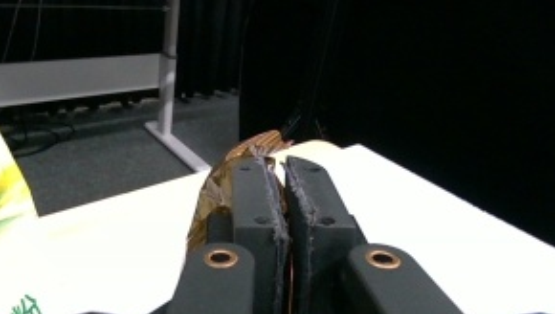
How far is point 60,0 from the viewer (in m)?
1.524

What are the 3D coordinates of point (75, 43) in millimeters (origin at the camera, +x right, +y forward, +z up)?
(-830, 1643, 468)

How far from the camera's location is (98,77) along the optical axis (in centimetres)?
156.8

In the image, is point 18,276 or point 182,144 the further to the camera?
point 182,144

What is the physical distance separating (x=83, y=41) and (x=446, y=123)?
141.2 centimetres

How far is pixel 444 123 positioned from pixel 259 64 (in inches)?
24.84

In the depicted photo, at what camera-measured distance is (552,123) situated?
112.6 centimetres

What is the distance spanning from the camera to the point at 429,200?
18.93 inches

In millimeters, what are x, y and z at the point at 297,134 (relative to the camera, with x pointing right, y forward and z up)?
(72, 1609, 83)

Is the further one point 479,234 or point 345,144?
point 345,144

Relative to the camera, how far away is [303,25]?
143.8 cm

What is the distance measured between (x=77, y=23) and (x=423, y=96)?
4.374 feet

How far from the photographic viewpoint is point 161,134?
71.86 inches

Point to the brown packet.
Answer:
(255,152)

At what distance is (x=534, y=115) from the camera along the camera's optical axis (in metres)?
1.150

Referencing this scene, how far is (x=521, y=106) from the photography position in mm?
1166

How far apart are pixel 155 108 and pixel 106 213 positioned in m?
1.830
